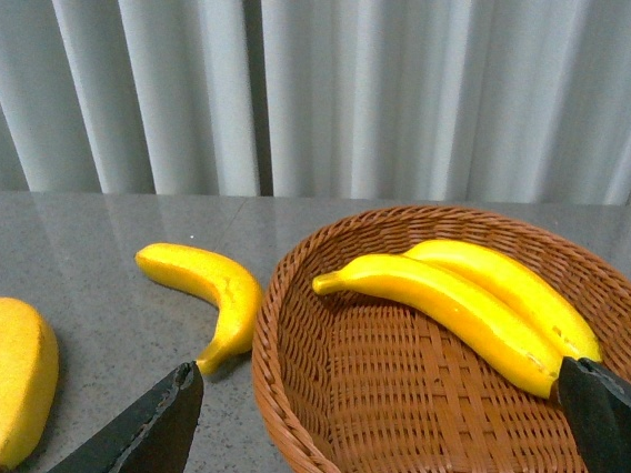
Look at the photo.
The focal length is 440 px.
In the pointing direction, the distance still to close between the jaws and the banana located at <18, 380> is 5 in.
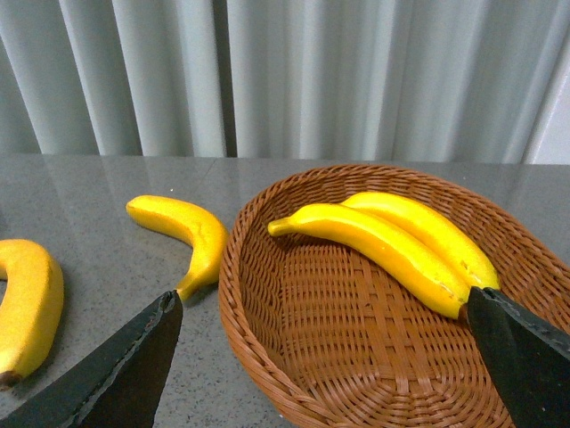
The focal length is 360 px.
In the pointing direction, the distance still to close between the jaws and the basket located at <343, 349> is 4 in.
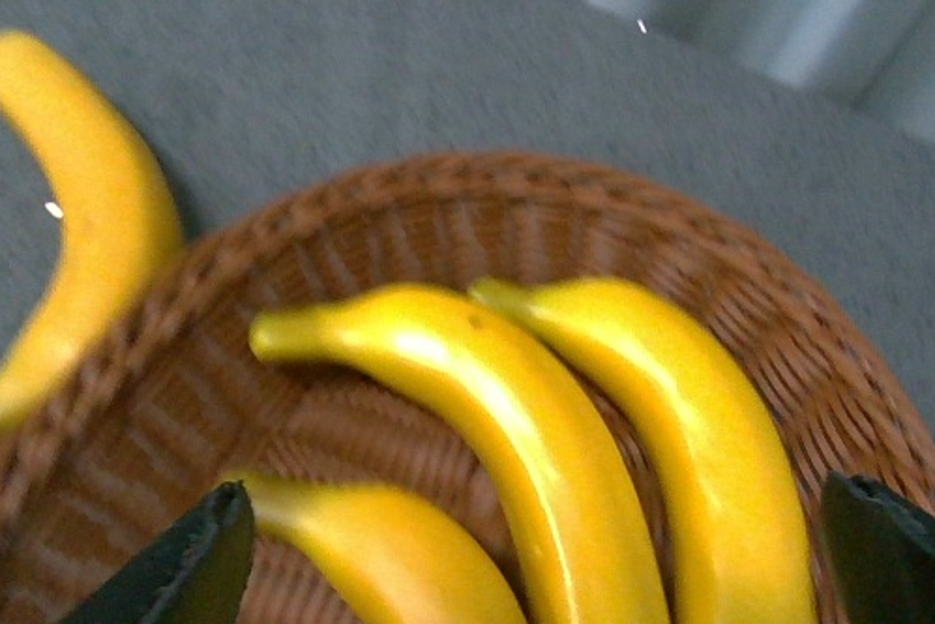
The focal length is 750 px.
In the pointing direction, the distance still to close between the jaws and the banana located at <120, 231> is 6 in.
